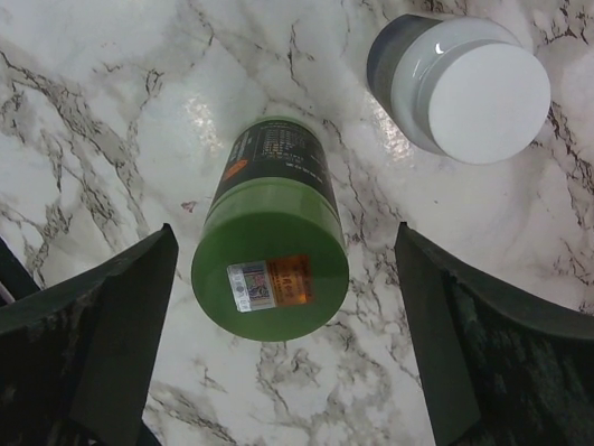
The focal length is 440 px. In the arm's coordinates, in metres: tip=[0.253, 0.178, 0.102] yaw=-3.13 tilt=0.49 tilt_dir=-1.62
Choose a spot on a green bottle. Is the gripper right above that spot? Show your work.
Green bottle: pixel (271, 271)
Spot straight below the gripper: (284, 237)
Error right in the image ≈ -0.004 m
Error up in the image ≈ -0.002 m
Image right, in the arm's axes = (cos(yaw), sin(yaw)) = (cos(-3.13), sin(-3.13)) = (-1.000, -0.012)
Image up, in the arm's axes = (-sin(yaw), cos(yaw)) = (0.012, -1.000)
Move = error right × image right + error up × image up = -0.004 × (-1.000, -0.012) + (-0.002) × (0.012, -1.000) = (0.004, 0.002) m
Target = tip + move = (0.253, 0.178) + (0.004, 0.002) = (0.257, 0.180) m
Distance to move = √(0.004² + 0.002²) = 0.004 m
Lined up (within 0.02 m)? 0.004 < 0.02, so yes
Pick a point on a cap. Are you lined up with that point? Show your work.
Cap: pixel (484, 101)
Spot straight below the gripper: (284, 237)
Error right in the image ≈ 0.063 m
Error up in the image ≈ 0.045 m
Image right, in the arm's axes = (cos(yaw), sin(yaw)) = (cos(-3.13), sin(-3.13)) = (-1.000, -0.012)
Image up, in the arm's axes = (-sin(yaw), cos(yaw)) = (0.012, -1.000)
Move = error right × image right + error up × image up = 0.063 × (-1.000, -0.012) + 0.045 × (0.012, -1.000) = (-0.062, -0.046) m
Target = tip + move = (0.253, 0.178) + (-0.062, -0.046) = (0.191, 0.132) m
Distance to move = √((-0.062)² + (-0.046)²) = 0.077 m
Lined up (within 0.02 m)? 0.077 ≥ 0.02, so no
